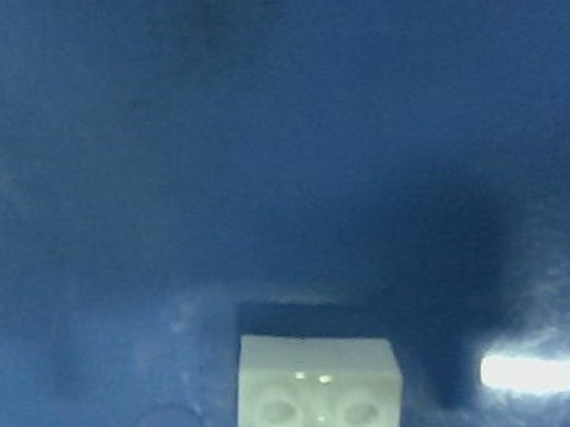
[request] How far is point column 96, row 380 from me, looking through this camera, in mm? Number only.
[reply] 207
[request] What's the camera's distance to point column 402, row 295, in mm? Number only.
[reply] 200
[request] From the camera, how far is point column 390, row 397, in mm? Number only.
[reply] 174
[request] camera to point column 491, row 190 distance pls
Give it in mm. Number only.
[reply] 195
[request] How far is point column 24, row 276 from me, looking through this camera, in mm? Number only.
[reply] 198
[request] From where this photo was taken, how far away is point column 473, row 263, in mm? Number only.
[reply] 198
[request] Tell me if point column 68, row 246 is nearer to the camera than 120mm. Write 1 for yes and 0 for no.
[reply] 0
